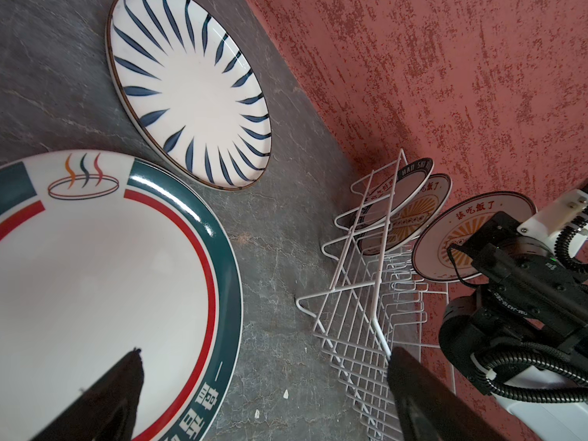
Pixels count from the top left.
I want the depth gap: how far behind point (187, 127) is point (358, 351)? Answer: Compared with point (187, 127), point (358, 351) is farther from the lens by 0.212 meters.
What distance separates point (169, 274) from the camera? Answer: The estimated depth of point (169, 274) from the camera is 0.195 meters.
How far is point (453, 158) from me, looking through this camera? Answer: The range from the camera to point (453, 158) is 0.644 meters.
How far from the camera would you say point (528, 154) is? Answer: The estimated depth of point (528, 154) from the camera is 0.612 meters.
How much distance separates the camera from point (489, 171)? Answer: The distance from the camera to point (489, 171) is 0.664 meters.
How far does the camera sit from point (256, 257)? Answer: Point (256, 257) has a depth from the camera of 0.302 meters.
